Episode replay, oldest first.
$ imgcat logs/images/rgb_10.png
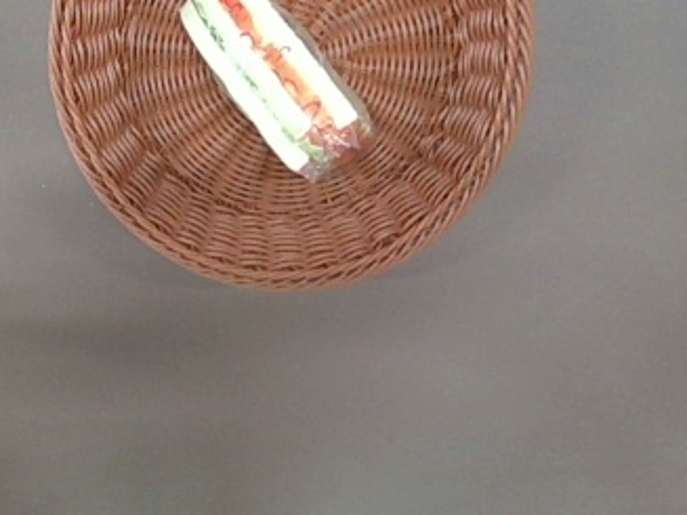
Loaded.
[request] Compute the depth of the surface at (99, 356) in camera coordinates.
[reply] Approximately 0.608 m
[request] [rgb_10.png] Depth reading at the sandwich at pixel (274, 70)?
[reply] Approximately 0.458 m
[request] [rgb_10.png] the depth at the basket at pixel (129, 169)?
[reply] Approximately 0.528 m
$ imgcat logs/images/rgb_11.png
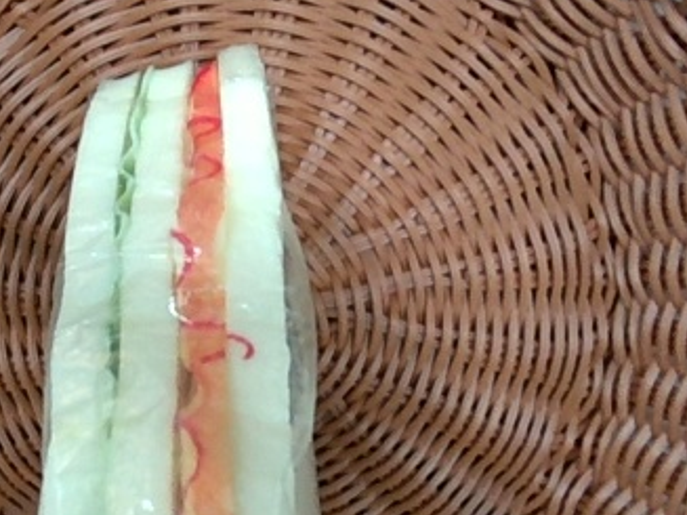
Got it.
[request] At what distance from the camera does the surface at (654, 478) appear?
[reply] Approximately 0.233 m
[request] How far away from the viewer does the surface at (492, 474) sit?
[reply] Approximately 0.253 m
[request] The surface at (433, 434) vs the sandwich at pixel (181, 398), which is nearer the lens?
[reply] The sandwich at pixel (181, 398)
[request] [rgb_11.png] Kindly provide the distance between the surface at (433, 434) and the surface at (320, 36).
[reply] Approximately 0.121 m
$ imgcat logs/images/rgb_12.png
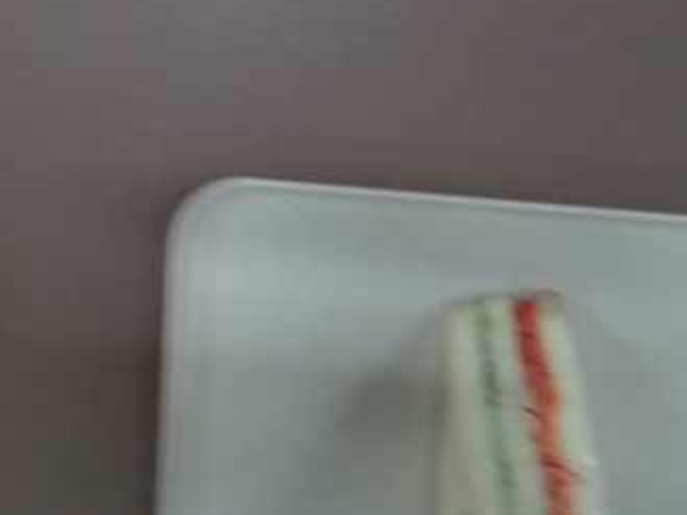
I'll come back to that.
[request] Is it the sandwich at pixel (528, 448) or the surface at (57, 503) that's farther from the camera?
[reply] The surface at (57, 503)
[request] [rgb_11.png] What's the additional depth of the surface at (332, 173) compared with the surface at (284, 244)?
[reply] Approximately 0.051 m
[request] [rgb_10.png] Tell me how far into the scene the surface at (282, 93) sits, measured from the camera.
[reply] Approximately 0.452 m
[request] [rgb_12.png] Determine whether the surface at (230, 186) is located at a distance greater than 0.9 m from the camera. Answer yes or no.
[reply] No
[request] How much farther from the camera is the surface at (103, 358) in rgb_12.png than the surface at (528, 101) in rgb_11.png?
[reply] 0.150 m
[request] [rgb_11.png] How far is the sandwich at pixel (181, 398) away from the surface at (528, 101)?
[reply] Approximately 0.135 m
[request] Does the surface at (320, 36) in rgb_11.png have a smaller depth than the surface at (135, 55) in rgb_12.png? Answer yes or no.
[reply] Yes
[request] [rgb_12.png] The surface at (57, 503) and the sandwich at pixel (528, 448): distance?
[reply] Approximately 0.237 m
